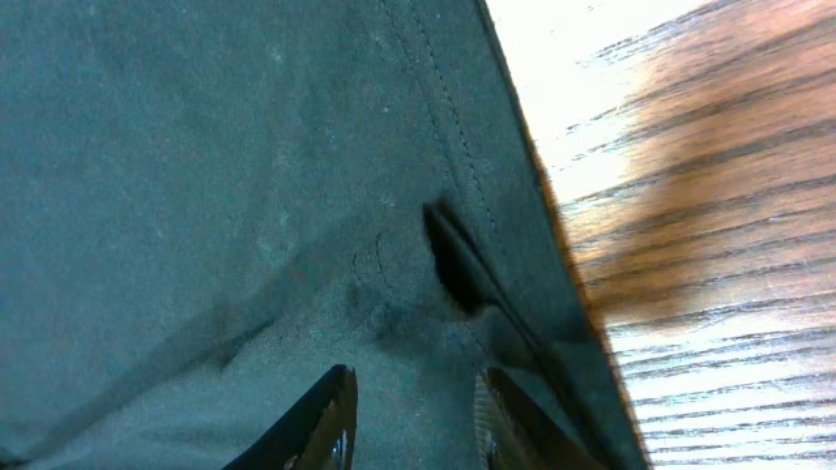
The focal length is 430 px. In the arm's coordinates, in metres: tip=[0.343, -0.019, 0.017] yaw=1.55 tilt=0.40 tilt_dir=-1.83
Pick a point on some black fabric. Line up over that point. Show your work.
Black fabric: pixel (237, 137)
Spot straight below the gripper: (448, 332)
Gap right in the picture ≈ -0.069 m
Gap up in the picture ≈ 0.050 m
Picture right, in the arm's axes = (cos(yaw), sin(yaw)) = (cos(1.55), sin(1.55)) = (0.021, 1.000)
Picture up, in the arm's axes = (-sin(yaw), cos(yaw)) = (-1.000, 0.021)
Move = gap right × picture right + gap up × picture up = -0.069 × (0.021, 1.000) + 0.050 × (-1.000, 0.021) = (-0.051, -0.068) m
Goal = tip + move = (0.343, -0.019) + (-0.051, -0.068) = (0.292, -0.087) m
Distance to move = √((-0.051)² + (-0.068)²) = 0.085 m
Lined up to begin with (within 0.02 m)? 0.085 ≥ 0.02, so no
